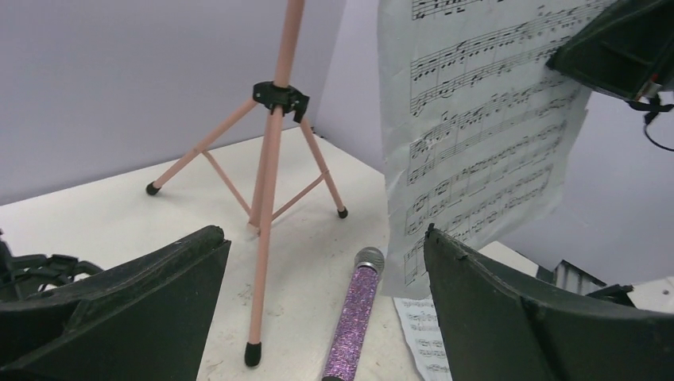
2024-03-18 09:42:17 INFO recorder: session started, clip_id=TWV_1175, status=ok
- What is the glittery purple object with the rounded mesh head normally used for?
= It looks like a microphone, which is used for picking up voice or sound.
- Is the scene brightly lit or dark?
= The scene is brightly lit, with pale walls and a light surface.
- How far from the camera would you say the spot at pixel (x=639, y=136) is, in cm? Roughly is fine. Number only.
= 63
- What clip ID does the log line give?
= TWV_1175
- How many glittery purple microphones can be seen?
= There is one glittery purple microphone.
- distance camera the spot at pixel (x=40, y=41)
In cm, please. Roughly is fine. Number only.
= 45
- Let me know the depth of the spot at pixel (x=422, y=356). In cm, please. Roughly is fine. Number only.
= 48
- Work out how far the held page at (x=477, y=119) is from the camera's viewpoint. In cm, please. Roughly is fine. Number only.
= 21
